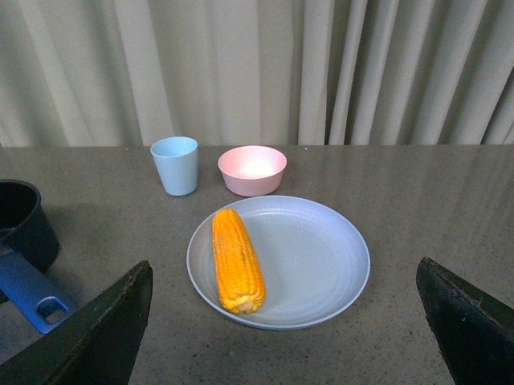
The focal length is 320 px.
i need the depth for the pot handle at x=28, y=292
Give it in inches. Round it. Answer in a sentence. In camera coordinates, the pot handle at x=28, y=292 has a depth of 11 inches.
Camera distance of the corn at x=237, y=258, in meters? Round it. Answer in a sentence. The range from the camera to the corn at x=237, y=258 is 0.36 meters.
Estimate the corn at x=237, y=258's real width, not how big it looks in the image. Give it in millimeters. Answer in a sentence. The real-world width of the corn at x=237, y=258 is close to 51 millimeters.
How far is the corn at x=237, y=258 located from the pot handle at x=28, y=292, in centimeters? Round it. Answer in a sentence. The real-world distance between the corn at x=237, y=258 and the pot handle at x=28, y=292 is approximately 20 centimeters.
